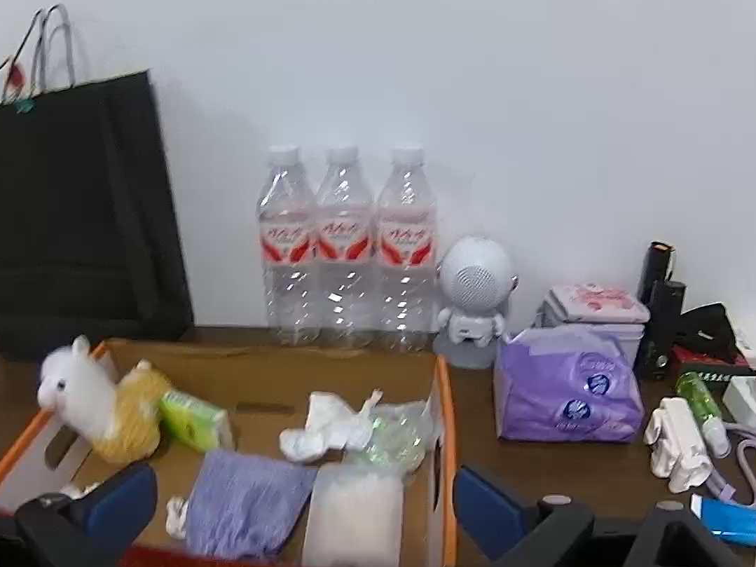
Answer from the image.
To grasp the green packet, what opening width is needed?

Something like 0.070 m.

Estimate the real-world distance between the cardboard box near x=438, y=403 and the black paper bag near x=66, y=221.

Estimated: 0.408 m.

From the tabletop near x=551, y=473, how far is the purple cloth near x=245, y=504?

roughly 0.252 m

